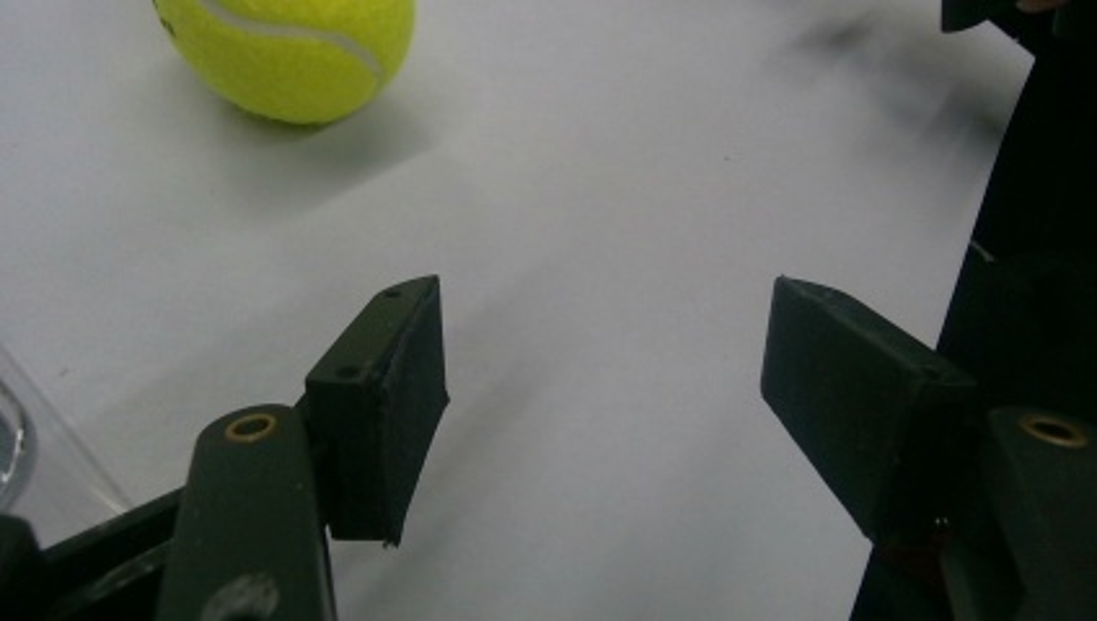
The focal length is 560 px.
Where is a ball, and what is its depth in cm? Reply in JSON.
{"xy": [291, 50], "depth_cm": 13.5}
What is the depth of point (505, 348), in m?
0.162
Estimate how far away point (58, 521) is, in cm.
11.0
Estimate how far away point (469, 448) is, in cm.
14.5
